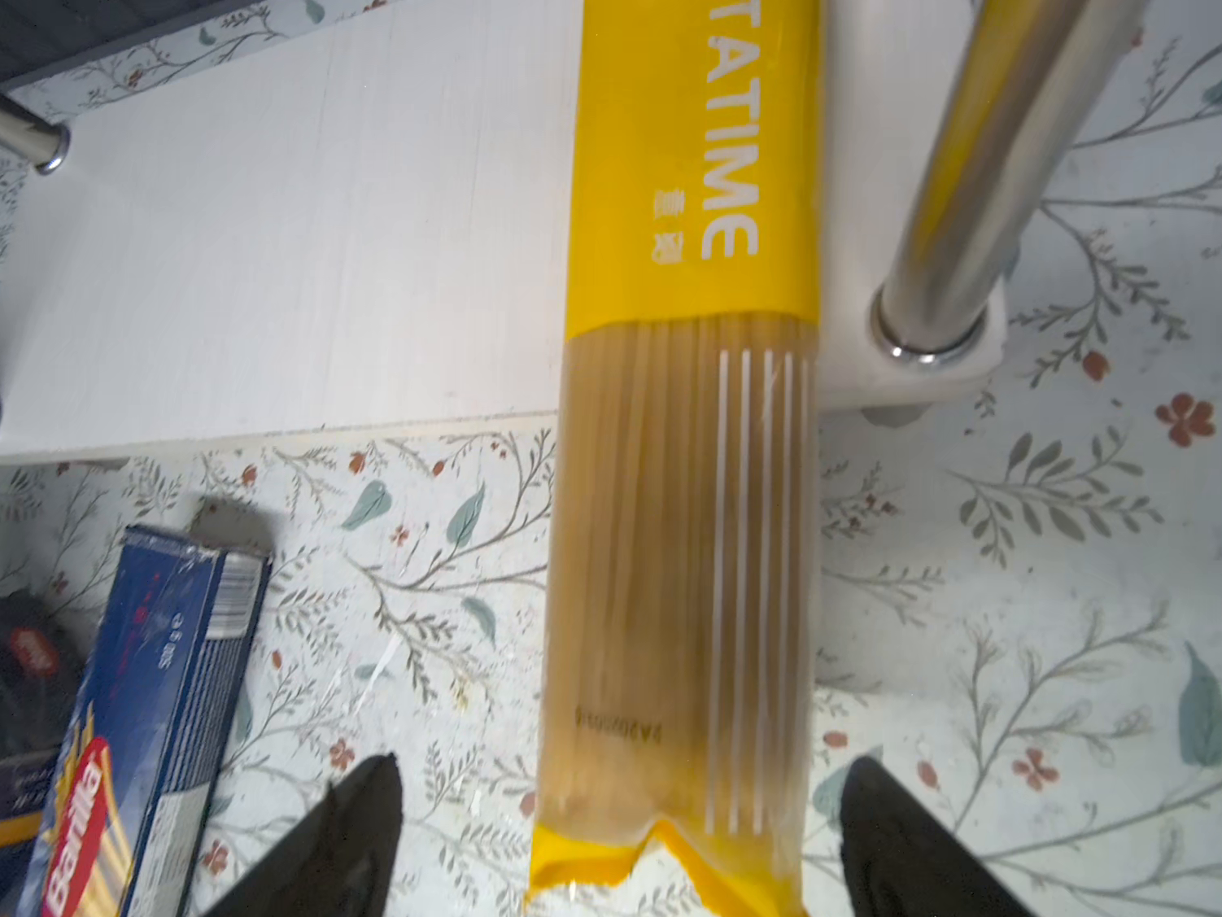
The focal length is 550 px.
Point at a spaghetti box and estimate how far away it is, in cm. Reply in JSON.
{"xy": [98, 913], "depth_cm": 24.7}
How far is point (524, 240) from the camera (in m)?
0.210
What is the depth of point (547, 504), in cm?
25.8
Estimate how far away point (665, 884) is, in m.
0.211
